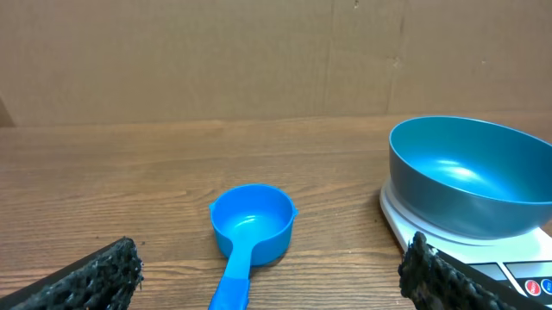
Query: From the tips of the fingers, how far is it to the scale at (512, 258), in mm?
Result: 294
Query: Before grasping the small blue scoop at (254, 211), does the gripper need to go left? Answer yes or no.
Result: yes
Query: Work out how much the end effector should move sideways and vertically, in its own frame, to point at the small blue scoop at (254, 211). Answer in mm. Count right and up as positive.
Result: [-27, -135]
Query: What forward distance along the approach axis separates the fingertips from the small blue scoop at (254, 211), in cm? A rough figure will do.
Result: 20
